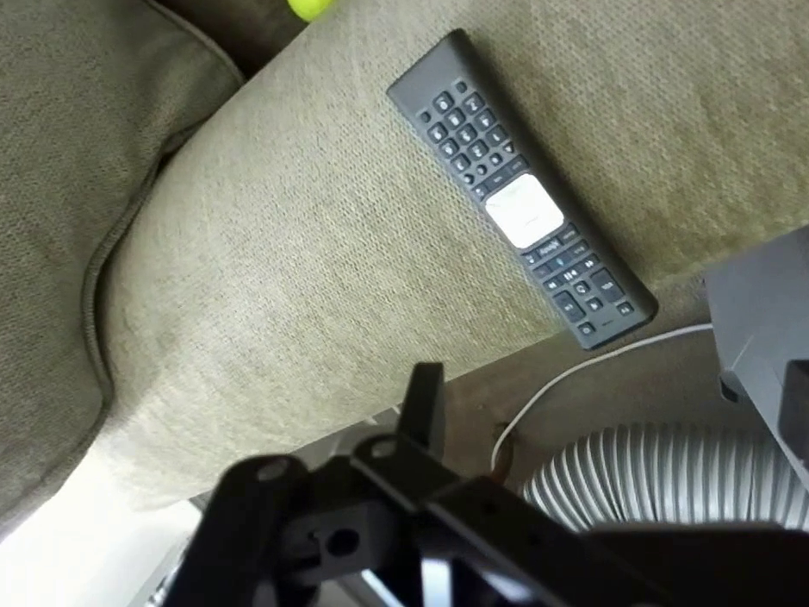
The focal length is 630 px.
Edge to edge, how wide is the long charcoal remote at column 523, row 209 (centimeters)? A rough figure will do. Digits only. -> 4
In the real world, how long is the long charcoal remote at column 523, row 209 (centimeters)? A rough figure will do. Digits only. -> 18
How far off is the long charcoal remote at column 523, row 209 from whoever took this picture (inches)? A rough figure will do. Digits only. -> 13
